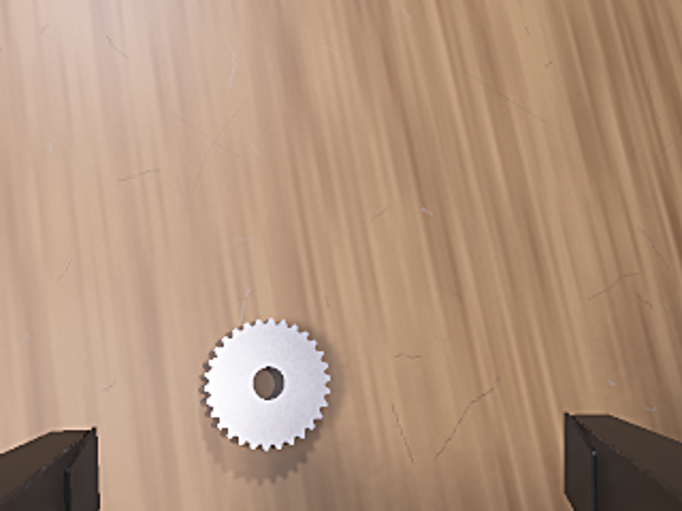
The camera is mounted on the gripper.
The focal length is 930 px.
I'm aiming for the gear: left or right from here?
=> left
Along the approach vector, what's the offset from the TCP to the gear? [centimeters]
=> 7.4 cm
